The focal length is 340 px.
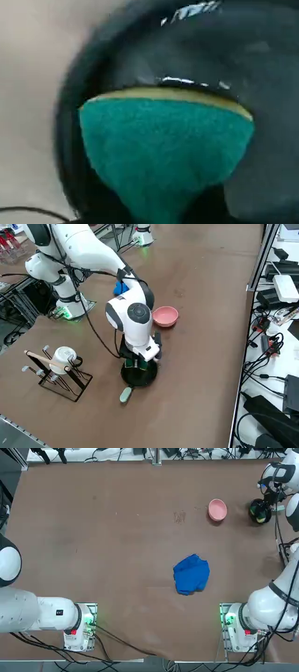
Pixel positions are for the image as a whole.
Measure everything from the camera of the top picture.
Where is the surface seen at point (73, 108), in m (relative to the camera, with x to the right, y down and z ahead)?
(-0.034, -0.002, 0.156)

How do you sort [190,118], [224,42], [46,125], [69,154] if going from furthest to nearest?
[46,125], [69,154], [224,42], [190,118]

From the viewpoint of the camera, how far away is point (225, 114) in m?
0.13

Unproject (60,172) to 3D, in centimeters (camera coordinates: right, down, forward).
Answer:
(-4.2, 2.9, 17.1)

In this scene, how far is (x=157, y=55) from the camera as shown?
0.15 m

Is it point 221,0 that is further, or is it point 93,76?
point 93,76

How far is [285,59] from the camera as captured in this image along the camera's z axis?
0.14m

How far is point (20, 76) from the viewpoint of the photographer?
18.4 centimetres

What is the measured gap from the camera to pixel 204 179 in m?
0.13

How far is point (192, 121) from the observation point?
0.12 meters

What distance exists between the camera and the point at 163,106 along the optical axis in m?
0.12

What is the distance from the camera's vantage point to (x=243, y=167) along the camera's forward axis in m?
0.17

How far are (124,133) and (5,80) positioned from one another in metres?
0.09

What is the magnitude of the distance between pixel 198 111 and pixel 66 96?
0.06 metres

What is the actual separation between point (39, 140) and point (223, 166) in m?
0.11
